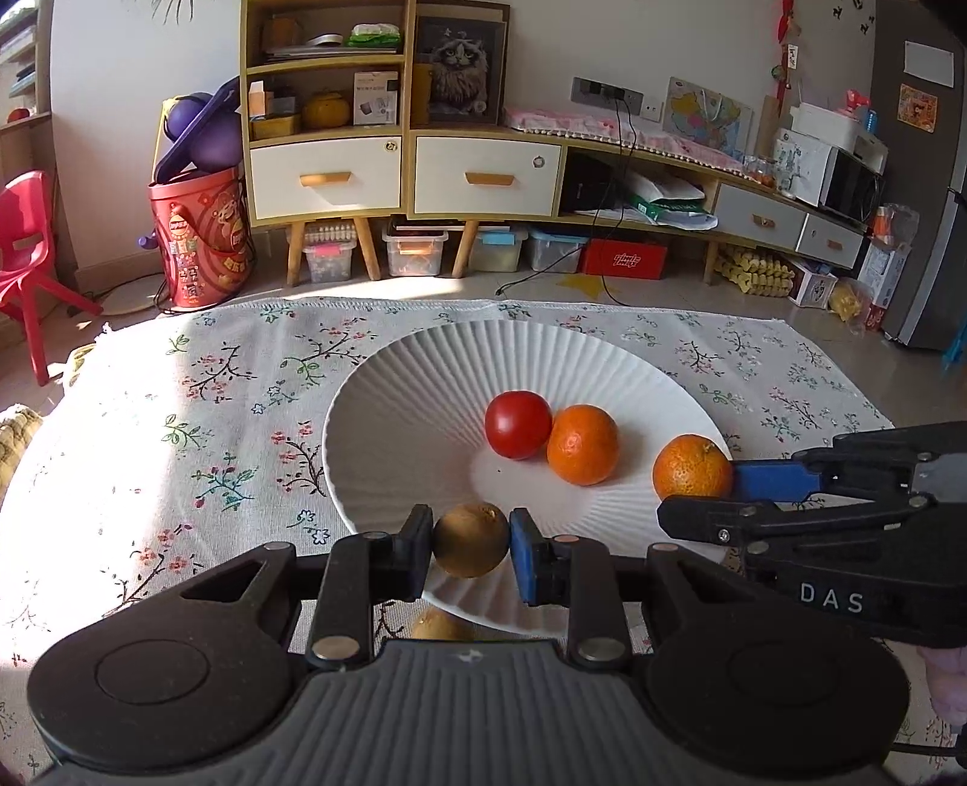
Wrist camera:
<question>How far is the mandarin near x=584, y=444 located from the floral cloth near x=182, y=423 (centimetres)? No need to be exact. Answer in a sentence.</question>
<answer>It's about 24 centimetres.</answer>
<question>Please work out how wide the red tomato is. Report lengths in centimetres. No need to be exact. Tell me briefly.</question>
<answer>Somewhere near 4 centimetres.</answer>
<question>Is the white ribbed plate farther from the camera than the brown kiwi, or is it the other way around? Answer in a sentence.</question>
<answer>The white ribbed plate is more distant.</answer>
